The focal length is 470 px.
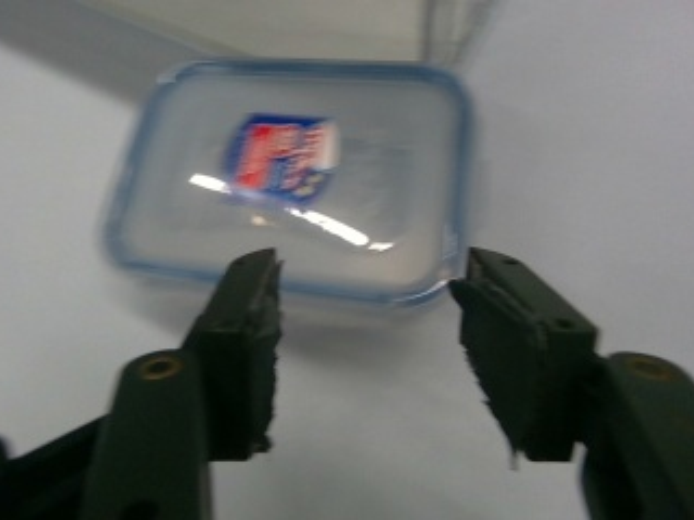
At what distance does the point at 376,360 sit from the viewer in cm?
18.9

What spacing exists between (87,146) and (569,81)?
0.239m

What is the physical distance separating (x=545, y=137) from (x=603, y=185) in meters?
0.033

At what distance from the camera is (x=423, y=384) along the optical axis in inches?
7.26

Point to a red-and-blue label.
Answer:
(293,180)

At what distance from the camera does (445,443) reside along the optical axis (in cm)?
17.7

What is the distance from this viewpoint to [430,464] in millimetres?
175

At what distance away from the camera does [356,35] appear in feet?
0.763

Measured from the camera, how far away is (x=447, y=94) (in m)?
0.168

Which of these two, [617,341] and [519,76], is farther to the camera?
[519,76]

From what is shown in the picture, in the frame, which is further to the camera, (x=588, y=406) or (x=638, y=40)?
(x=638, y=40)

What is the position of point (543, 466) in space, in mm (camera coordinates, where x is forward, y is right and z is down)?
(171, 71, 75)

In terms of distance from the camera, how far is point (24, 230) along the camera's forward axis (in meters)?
0.224

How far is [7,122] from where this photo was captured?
24.7cm

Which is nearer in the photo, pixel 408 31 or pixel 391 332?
pixel 391 332

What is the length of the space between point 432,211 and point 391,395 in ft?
0.249

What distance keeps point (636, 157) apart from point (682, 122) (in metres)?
0.028

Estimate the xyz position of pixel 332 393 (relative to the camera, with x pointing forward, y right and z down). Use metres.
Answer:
(0.186, -0.006, 0.053)
